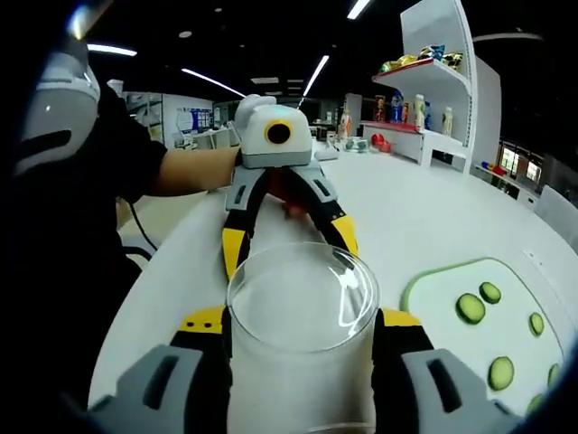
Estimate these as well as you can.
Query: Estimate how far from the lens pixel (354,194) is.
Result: 336 mm.
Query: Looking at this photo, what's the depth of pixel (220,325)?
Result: 77 mm.
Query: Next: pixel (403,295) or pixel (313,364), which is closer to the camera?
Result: Pixel (313,364).
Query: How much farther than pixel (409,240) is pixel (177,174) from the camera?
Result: 89 mm.
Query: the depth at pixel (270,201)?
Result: 307 mm.
